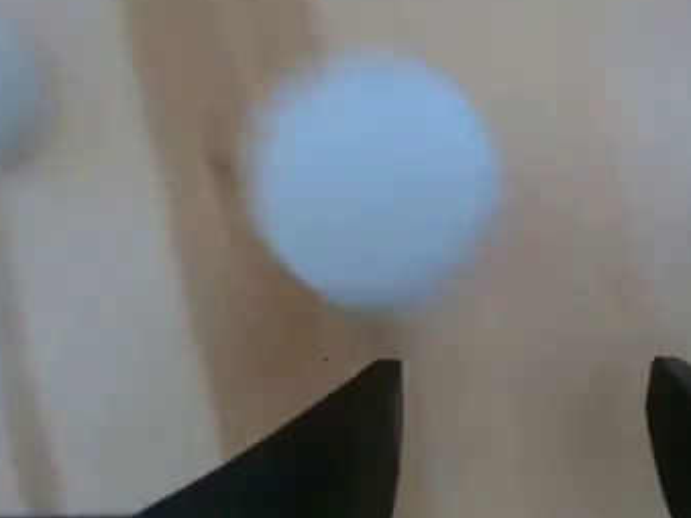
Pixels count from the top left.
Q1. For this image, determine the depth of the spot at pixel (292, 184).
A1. About 73 mm.

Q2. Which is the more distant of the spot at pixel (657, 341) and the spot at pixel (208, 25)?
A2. The spot at pixel (208, 25).

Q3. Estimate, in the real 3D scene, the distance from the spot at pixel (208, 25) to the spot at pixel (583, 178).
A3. About 82 mm.

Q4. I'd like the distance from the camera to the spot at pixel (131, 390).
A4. About 142 mm.

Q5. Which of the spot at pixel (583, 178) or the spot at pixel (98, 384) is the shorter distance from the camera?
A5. The spot at pixel (583, 178).

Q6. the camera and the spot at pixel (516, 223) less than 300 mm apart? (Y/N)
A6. Y.

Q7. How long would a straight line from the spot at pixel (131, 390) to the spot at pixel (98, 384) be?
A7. About 7 mm.

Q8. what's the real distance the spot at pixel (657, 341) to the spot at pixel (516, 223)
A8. About 35 mm.

